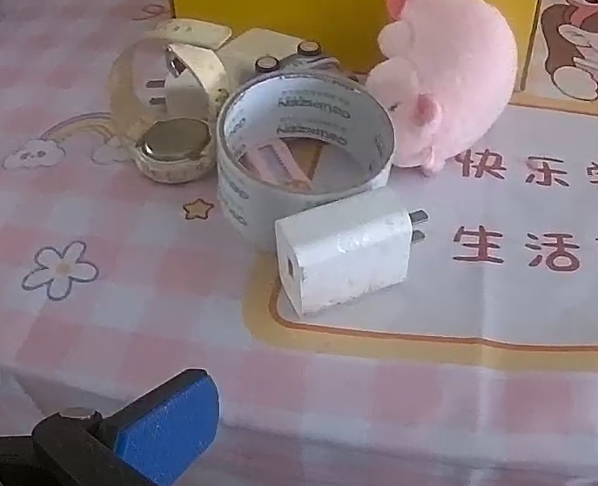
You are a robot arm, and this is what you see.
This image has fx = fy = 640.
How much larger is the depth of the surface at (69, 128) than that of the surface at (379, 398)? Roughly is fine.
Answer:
14 cm
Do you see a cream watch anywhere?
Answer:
yes
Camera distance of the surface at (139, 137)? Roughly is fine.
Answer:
35 cm
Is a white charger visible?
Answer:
yes
